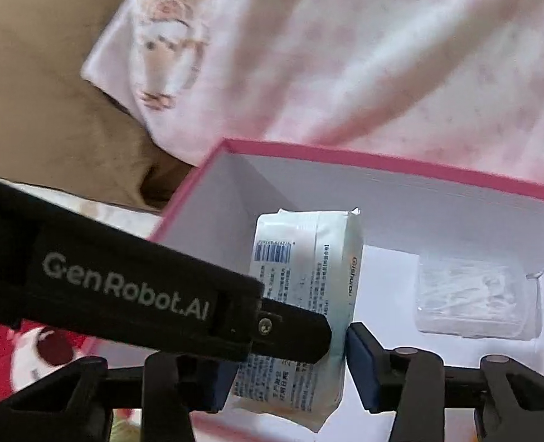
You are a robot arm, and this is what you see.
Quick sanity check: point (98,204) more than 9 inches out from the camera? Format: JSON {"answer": true}
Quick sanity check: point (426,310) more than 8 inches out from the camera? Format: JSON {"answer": true}
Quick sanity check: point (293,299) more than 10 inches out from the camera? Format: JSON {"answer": false}
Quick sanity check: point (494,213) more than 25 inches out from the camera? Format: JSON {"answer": false}
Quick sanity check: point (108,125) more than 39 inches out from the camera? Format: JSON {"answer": false}
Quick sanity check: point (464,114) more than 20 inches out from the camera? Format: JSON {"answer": false}
